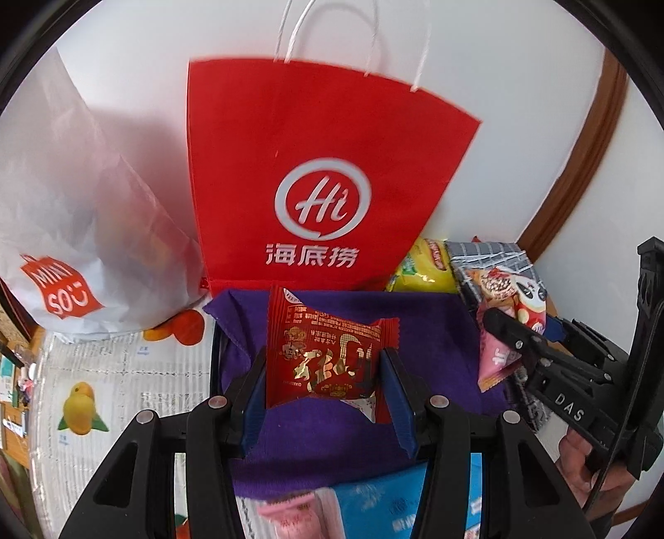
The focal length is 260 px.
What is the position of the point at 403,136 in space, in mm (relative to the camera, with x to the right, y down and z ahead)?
(59, -120, 170)

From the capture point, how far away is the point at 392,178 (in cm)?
20.2

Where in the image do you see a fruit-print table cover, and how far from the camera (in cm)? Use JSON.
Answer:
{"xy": [125, 394], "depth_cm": 19.2}

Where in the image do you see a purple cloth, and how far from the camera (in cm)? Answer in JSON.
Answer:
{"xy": [436, 332], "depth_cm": 33.2}

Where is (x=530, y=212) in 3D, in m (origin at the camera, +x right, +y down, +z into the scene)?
(0.487, -0.181, 0.451)

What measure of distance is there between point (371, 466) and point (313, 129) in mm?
286

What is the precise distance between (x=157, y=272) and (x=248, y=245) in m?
0.100

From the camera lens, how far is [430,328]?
334mm

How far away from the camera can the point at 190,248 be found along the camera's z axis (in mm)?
272

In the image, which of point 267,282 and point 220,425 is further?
point 267,282

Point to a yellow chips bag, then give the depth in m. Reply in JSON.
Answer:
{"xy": [423, 270], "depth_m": 0.362}

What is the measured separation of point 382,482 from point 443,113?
0.972ft

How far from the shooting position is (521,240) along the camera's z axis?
51.3 centimetres

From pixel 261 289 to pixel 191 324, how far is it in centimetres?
9.9

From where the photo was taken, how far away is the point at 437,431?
0.207ft

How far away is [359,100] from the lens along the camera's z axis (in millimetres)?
144

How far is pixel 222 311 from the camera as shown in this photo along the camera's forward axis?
254 mm

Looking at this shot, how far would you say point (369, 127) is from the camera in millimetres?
162

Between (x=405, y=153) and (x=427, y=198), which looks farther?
(x=427, y=198)

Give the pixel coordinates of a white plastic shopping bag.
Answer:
(79,232)

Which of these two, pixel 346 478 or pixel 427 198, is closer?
pixel 346 478
